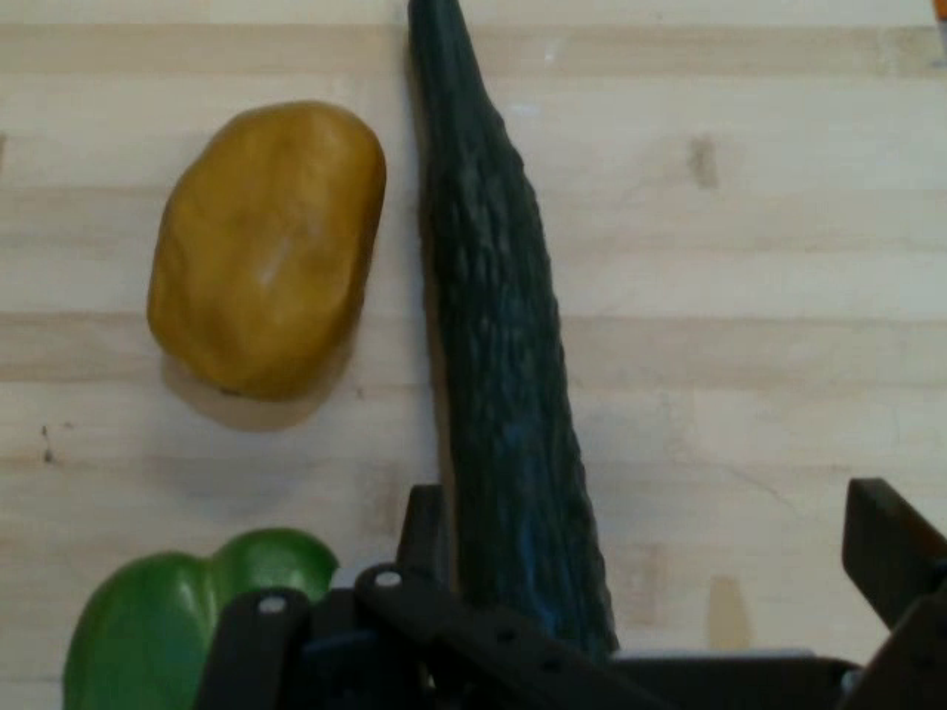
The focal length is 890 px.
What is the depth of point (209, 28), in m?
0.336
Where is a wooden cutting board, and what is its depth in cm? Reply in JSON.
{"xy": [734, 156], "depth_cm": 31.3}
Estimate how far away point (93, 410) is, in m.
0.279
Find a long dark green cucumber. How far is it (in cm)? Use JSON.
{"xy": [527, 536], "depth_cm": 22.5}
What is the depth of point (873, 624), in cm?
25.3
